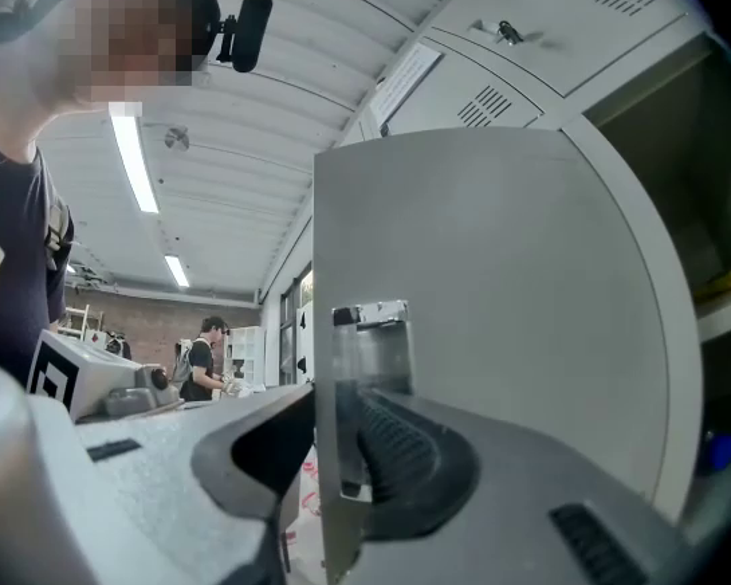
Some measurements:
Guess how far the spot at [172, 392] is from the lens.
10.5cm.

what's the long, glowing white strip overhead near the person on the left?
It's a ceiling light fixture.

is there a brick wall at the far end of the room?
Yes, there is.

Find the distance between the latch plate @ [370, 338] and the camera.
11.4cm.

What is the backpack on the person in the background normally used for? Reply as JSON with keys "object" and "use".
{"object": "backpack", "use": "carrying personal items on the back"}

